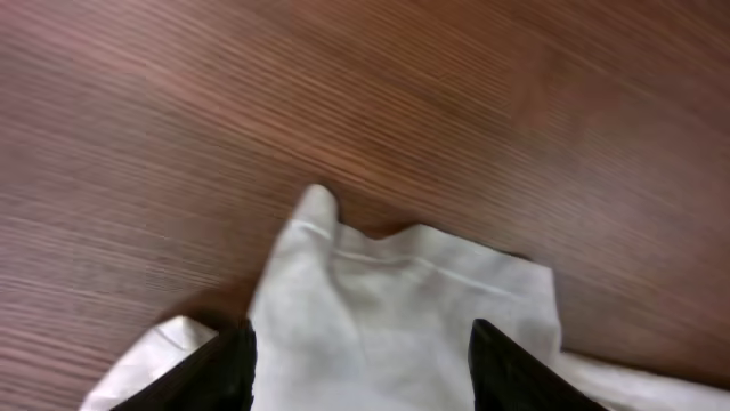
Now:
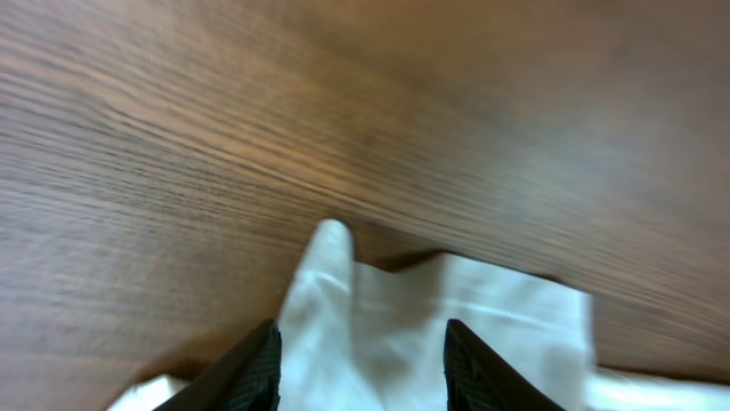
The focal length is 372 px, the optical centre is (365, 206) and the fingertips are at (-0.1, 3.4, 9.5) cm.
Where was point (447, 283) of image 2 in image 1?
[422, 248]
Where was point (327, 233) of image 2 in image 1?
[314, 194]
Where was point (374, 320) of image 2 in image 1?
[353, 265]
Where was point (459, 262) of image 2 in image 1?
[433, 232]
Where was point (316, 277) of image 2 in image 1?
[302, 226]
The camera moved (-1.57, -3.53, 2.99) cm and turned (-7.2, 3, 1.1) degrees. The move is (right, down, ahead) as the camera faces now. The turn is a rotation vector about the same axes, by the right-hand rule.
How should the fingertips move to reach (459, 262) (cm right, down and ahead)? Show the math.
Match in image 1: (433, 232)
Lens distortion: small
Without the rotation = (433, 232) rotated by (7.2, -3, -1.1) degrees = (413, 184)
Disparity in y = 184 - 262 = -78 px
Pixels from centre = 184 - 206 = -22 px
Depth = (focal length * move down - pixels from centre * move ahead) / disparity = (372 * (-3.53) - (-22) * 2.99) / (-78) = (-1313.16 - (-65.78)) / (-78) = -1247.38 / (-78) = 16.0 cm
Right of the camera = (x - centre x) * depth / focal length = (459 - 365) * 16.0 / 372 = 4.0 cm
Down from the camera = (y - centre y) * depth / focal length = (262 - 206) * 16.0 / 372 = 2.4 cm
From the fingertips = (right, down, depth) - fingertips = (4.0, 2.4, 16.0) - (-0.1, 3.4, 9.5) = (4.1, -1.0, 6.5) cm
Between the fingers? no
